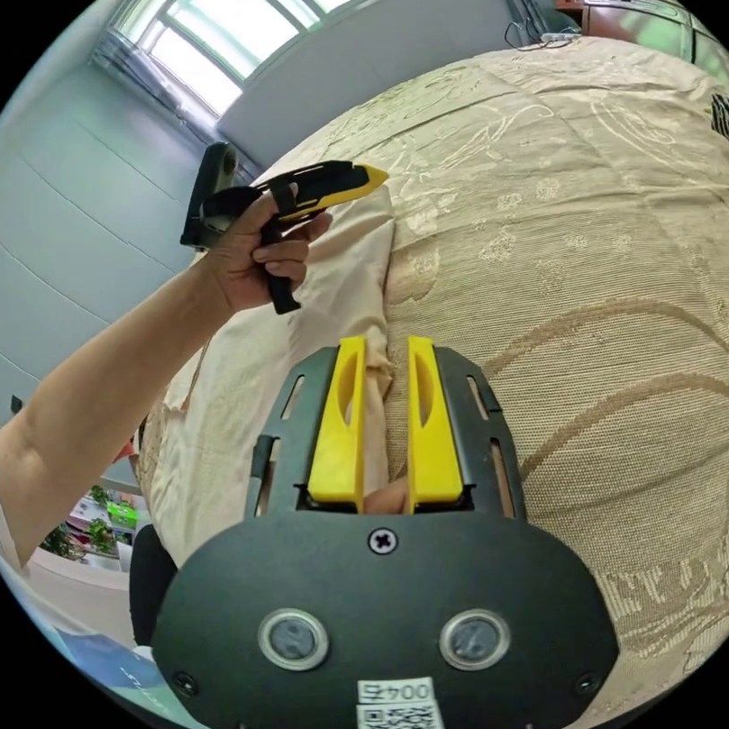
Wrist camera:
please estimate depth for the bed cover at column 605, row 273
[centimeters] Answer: 12.3cm
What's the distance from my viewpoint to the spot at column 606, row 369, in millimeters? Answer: 110mm
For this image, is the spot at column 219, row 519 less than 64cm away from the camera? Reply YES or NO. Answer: YES
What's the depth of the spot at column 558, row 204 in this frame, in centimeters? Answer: 16.3cm
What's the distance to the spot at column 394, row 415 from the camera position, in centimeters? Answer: 19.0cm
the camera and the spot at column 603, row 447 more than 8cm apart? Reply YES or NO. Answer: YES
